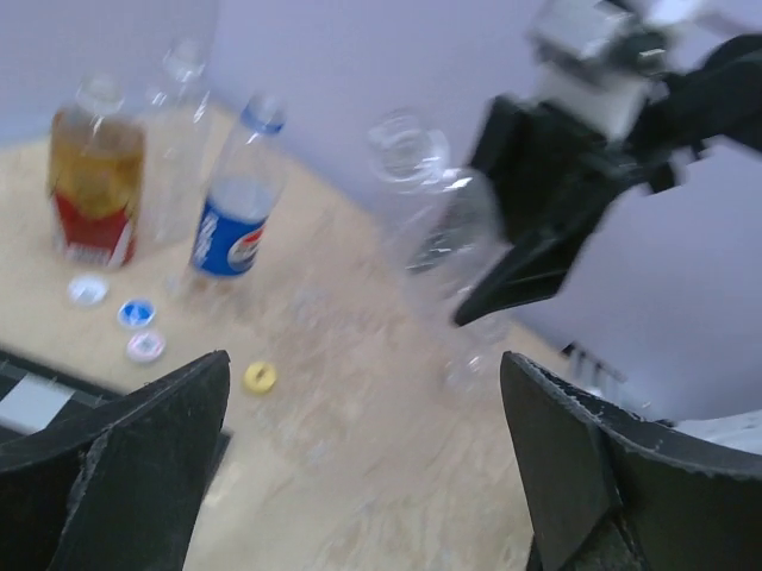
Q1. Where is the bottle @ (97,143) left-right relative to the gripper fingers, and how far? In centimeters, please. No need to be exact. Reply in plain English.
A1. The lateral move that lines the hand up with the bottle @ (97,143) is 22 cm left.

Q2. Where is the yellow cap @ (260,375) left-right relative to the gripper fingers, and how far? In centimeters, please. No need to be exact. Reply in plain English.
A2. The lateral move that lines the hand up with the yellow cap @ (260,375) is 12 cm left.

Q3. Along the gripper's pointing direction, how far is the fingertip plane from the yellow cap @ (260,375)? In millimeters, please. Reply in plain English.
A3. The forward distance from the fingertips along the gripper's pointing direction to the yellow cap @ (260,375) is 158 mm.

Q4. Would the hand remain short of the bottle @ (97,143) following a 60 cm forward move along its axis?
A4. no

